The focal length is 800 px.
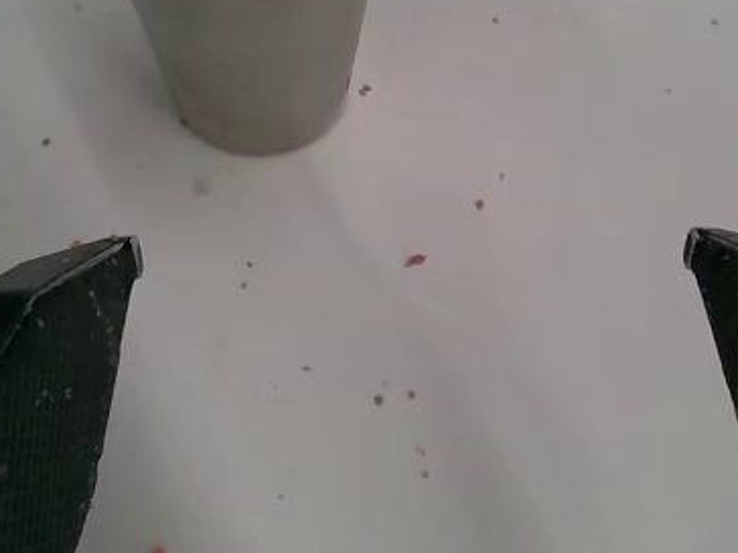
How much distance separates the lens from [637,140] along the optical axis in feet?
0.738

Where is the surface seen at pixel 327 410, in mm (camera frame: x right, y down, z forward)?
(-10, 31, 190)

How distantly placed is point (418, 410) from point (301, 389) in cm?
2.8

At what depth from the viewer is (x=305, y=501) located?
18.2 cm

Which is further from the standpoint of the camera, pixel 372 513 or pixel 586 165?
pixel 586 165

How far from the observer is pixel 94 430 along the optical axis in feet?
0.291

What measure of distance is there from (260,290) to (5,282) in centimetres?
12.1

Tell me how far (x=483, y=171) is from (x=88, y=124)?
0.108m

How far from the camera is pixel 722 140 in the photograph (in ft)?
0.745

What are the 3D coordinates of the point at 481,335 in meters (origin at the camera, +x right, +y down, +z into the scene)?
(0.027, 0.014, 0.199)

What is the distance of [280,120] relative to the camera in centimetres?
19.9

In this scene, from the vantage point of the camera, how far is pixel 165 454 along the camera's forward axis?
0.603 feet

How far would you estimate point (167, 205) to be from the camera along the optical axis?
208 millimetres

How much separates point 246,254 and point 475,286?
5.8 cm

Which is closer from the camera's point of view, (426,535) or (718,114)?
(426,535)

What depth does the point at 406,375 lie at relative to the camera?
194mm

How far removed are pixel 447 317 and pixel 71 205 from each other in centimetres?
9.9

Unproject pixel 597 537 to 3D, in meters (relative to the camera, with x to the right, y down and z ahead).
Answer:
(0.050, 0.057, 0.181)

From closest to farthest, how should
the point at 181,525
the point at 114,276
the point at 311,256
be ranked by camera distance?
1. the point at 114,276
2. the point at 181,525
3. the point at 311,256

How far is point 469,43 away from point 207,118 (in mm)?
84

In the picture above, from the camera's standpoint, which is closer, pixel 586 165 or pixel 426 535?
pixel 426 535

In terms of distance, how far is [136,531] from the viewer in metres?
0.177

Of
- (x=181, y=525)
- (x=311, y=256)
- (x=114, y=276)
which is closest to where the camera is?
(x=114, y=276)
